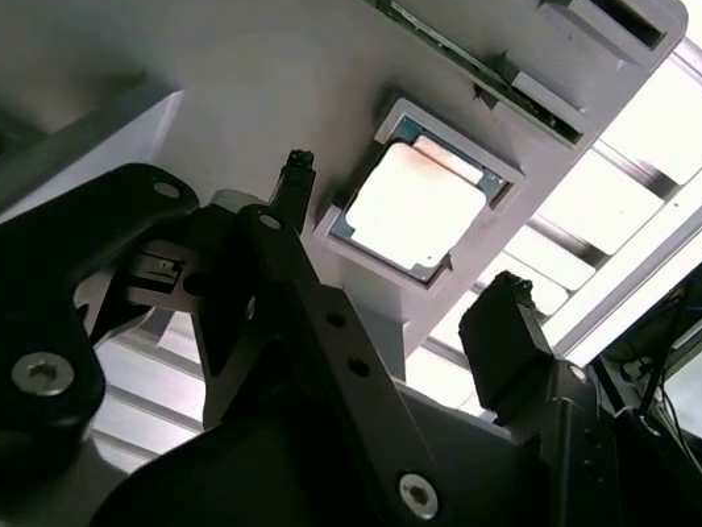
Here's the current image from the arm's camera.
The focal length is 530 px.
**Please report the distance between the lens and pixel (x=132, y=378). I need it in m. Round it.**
About 0.28 m from the camera.

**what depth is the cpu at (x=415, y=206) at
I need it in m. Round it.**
It's roughly 0.20 m from the lens.

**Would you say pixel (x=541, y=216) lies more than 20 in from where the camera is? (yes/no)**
no

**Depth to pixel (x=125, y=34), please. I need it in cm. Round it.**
I'd estimate 18 cm.

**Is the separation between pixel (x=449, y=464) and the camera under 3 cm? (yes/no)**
no

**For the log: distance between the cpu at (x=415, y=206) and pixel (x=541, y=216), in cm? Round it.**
About 6 cm.

